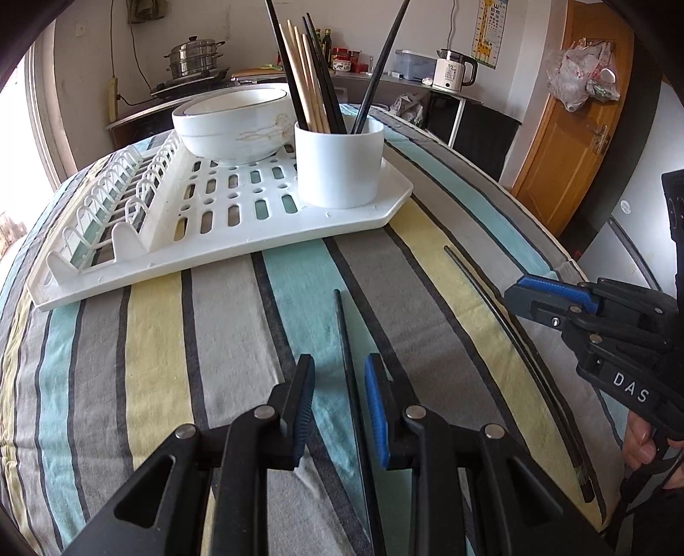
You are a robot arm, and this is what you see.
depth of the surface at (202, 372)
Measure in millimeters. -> 119 millimeters from the camera.
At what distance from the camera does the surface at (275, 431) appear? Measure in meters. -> About 0.072 meters.
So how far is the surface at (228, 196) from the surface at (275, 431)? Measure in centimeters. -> Best guess: 20.0 centimeters.
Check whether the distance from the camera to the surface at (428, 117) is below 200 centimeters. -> yes
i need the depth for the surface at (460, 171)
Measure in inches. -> 11.5 inches or so.
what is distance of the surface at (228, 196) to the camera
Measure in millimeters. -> Somewhere near 206 millimeters.
